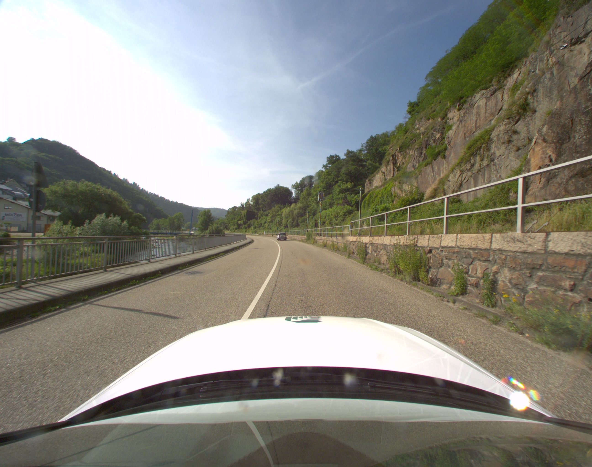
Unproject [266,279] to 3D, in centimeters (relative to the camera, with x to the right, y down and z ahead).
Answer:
(-114, 157, 746)

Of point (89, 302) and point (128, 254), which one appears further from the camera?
point (128, 254)

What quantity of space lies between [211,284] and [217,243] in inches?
592

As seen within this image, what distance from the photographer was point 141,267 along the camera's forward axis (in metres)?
8.95

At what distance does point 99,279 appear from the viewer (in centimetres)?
667

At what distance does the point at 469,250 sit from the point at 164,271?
10030 millimetres

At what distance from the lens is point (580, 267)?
9.71 feet

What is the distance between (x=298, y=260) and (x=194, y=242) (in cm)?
771

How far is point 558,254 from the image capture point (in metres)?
3.25

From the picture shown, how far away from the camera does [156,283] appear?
23.1 feet

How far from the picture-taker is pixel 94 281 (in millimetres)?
6405

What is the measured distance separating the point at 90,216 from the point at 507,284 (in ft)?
252

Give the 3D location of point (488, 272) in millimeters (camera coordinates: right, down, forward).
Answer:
(3675, 769, 4317)

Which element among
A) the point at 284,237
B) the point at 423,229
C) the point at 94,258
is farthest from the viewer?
the point at 284,237

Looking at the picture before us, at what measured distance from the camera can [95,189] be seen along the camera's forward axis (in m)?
56.2

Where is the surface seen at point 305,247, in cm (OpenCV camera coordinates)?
(55, 157, 2239)

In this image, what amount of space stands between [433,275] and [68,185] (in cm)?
7760

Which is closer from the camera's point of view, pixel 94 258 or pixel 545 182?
pixel 94 258

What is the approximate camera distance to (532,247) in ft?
11.7

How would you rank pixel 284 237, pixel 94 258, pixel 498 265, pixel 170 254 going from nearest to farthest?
1. pixel 498 265
2. pixel 94 258
3. pixel 170 254
4. pixel 284 237

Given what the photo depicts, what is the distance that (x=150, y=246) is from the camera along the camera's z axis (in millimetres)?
10325

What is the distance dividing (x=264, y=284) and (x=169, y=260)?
278 inches

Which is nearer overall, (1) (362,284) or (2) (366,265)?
(1) (362,284)
